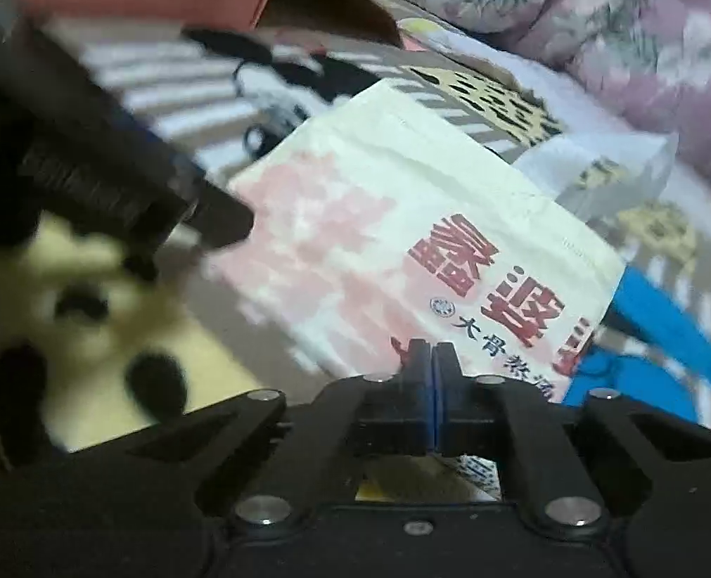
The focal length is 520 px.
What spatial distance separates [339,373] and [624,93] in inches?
38.35

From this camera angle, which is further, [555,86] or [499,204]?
[555,86]

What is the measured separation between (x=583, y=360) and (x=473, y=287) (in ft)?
0.19

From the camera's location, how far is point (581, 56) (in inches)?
36.78

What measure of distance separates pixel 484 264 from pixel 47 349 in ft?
0.53

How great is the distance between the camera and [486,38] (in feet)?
3.36

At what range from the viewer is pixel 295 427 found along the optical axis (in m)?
0.09

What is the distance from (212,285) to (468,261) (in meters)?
0.10

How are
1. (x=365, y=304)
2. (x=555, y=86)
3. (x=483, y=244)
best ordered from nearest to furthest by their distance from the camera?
(x=365, y=304) → (x=483, y=244) → (x=555, y=86)

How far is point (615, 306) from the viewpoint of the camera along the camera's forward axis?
24.9 cm

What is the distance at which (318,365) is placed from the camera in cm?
15.4

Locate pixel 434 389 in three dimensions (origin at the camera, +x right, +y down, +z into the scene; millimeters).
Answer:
(17, 22, 111)

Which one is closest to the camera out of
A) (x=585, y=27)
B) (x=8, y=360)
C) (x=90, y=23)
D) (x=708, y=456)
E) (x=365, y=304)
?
(x=708, y=456)

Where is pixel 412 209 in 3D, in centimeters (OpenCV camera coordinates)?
(2.3, -3.3, 21.3)

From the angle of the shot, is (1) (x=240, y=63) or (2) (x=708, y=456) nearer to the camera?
(2) (x=708, y=456)

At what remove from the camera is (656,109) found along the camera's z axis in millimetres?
835

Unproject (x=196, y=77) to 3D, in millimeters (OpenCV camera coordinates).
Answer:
(-86, -108, 251)

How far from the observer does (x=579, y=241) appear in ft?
0.72

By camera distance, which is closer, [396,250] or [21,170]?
[21,170]

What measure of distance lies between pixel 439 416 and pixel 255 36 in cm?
32.9

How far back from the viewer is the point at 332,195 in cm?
20.7

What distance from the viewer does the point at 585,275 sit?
211mm

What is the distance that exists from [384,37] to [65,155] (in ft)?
1.62
